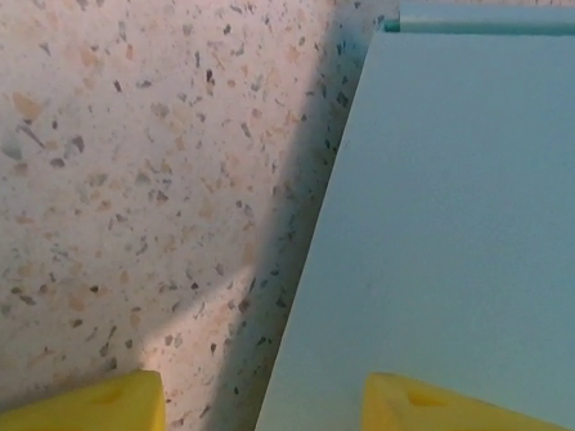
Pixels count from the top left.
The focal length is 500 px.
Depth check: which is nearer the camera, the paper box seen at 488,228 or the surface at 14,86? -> surface at 14,86
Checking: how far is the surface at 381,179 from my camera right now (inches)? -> 4.5
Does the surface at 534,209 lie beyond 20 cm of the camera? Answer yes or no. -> No
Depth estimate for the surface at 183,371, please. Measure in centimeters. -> 10.2
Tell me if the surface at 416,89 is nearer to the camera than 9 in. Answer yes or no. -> Yes
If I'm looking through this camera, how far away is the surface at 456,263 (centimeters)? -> 10.6
